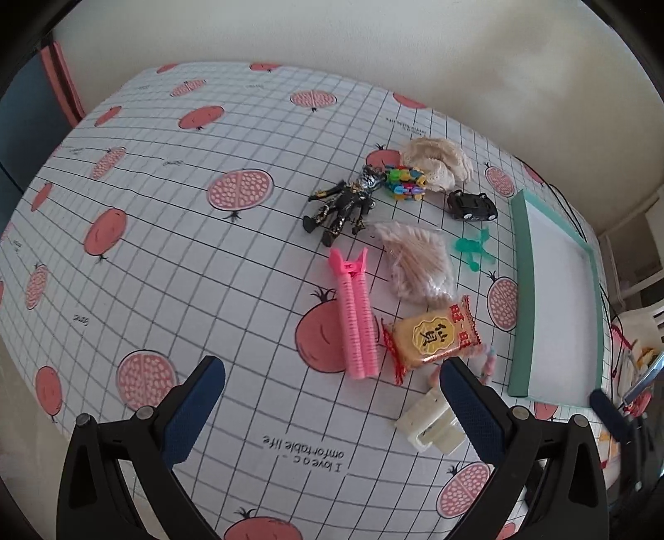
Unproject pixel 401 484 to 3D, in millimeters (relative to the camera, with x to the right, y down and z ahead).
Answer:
(59, 171, 159)

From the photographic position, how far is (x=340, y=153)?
265 millimetres

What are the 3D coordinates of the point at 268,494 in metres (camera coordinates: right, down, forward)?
(-0.049, 0.166, 0.143)

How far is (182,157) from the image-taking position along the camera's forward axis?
23.7 centimetres

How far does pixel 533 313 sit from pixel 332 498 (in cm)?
25.7

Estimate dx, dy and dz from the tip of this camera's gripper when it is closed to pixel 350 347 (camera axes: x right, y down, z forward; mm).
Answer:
(15, 14, 55)

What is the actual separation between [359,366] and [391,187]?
177 mm

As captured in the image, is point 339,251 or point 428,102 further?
point 428,102

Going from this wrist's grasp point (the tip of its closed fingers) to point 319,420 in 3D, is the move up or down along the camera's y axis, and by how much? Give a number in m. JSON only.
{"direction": "down", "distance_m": 0.070}

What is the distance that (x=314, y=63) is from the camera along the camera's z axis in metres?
0.30

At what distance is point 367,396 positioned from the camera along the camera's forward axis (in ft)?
0.60

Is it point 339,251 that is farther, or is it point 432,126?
point 432,126

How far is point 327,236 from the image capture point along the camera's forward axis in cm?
21.7

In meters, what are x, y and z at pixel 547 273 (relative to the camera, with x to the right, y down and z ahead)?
(0.283, -0.011, 0.245)

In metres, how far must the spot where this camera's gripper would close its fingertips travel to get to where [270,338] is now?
0.08

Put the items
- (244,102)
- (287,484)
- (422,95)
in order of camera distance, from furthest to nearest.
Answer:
(422,95)
(244,102)
(287,484)

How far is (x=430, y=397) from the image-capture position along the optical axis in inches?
7.08

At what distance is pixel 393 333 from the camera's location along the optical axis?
0.20m

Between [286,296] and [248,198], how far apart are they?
0.345 feet

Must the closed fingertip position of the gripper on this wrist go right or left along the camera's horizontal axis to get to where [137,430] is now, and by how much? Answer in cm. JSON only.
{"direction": "left", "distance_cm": 5.7}

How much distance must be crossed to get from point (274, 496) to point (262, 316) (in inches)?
5.89

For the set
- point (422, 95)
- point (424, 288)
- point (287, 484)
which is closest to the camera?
point (287, 484)

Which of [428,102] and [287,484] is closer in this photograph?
[287,484]

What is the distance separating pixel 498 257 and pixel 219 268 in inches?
11.34

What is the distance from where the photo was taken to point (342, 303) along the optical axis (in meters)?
0.20

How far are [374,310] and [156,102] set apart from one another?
1.520 ft

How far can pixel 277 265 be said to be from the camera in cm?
21.0
